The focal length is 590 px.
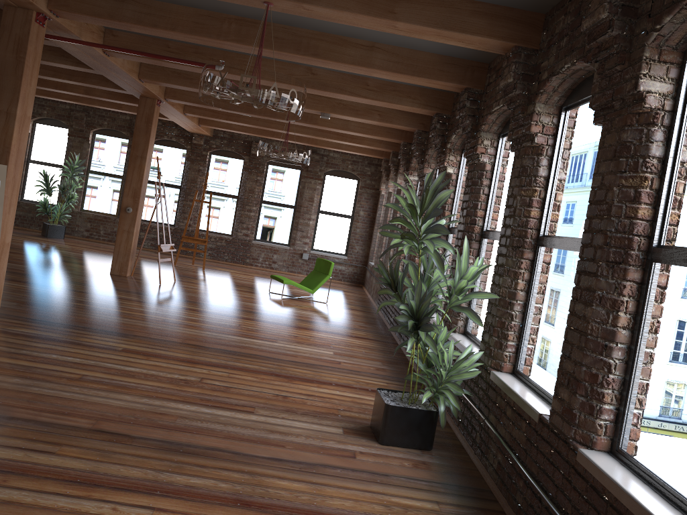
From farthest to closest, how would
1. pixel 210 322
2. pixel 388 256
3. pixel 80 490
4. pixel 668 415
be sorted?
pixel 388 256 → pixel 210 322 → pixel 80 490 → pixel 668 415

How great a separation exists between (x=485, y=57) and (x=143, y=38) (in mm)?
4119

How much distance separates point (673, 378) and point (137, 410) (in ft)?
11.3

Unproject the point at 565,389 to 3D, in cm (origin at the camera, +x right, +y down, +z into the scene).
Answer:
(119, 86, 320)

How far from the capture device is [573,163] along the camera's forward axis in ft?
13.4

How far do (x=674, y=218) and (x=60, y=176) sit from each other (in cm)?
1500

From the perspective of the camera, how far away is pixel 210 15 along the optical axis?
5.80m

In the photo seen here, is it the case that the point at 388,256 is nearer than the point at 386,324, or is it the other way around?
the point at 386,324

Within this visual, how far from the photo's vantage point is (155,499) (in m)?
3.09

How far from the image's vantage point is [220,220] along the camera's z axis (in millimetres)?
15176

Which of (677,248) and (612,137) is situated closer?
(677,248)

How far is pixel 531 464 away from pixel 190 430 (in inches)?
87.4

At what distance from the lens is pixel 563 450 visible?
122 inches

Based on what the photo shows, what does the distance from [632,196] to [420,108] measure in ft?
15.3

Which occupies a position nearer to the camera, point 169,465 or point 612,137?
point 612,137

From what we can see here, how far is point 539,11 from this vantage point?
4436 millimetres

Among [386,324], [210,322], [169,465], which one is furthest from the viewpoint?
[386,324]

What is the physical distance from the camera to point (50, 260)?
10536 mm

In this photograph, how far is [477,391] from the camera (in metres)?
4.66

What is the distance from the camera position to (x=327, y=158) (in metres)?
15.1

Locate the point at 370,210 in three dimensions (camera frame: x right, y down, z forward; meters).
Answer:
(0.69, -0.51, 15.19)

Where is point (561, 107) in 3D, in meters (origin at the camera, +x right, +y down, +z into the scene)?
(1.60, -0.90, 4.37)

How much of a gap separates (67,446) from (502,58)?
4.65 meters
